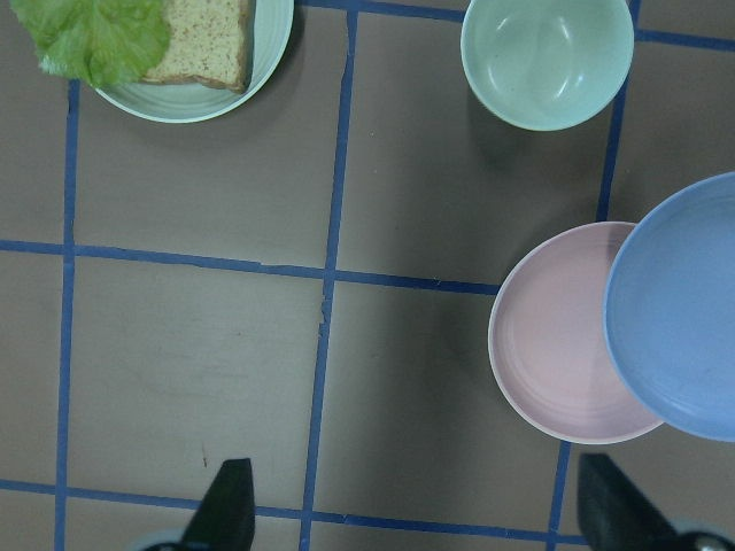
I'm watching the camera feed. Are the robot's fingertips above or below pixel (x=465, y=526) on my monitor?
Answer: The robot's fingertips appear above pixel (x=465, y=526) in the image.
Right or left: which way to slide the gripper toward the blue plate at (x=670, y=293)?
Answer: Right.
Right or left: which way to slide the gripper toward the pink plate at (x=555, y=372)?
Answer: Right.
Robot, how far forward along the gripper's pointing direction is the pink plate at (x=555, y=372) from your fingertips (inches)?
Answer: It's 13 inches.
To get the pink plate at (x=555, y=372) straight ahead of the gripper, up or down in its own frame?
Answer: Go down.
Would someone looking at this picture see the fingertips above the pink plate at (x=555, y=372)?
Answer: No.
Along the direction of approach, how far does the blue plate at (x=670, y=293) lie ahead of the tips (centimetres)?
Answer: Something like 31 centimetres.
